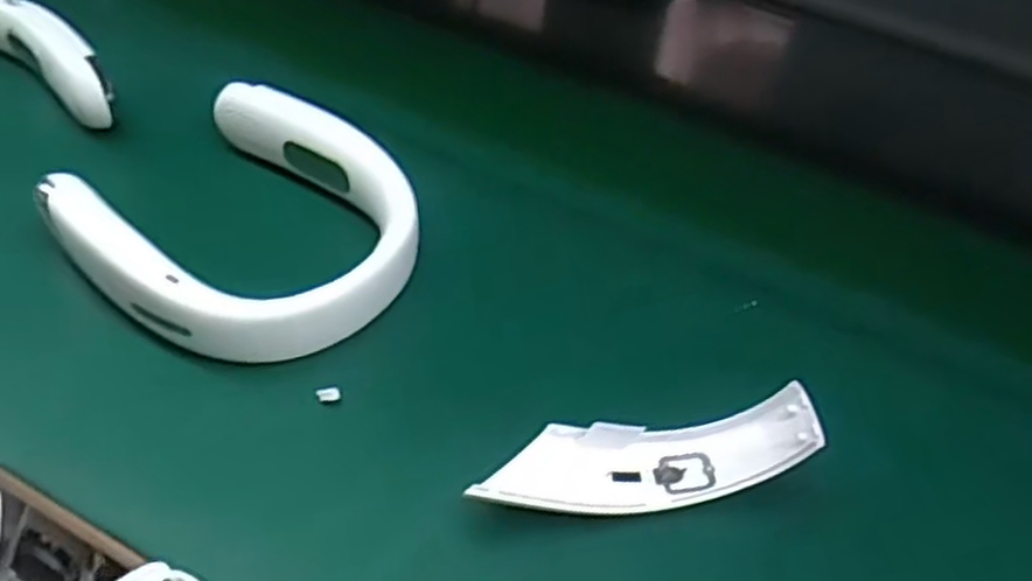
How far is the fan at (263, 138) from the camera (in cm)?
55.5
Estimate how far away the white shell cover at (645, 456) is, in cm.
45.8
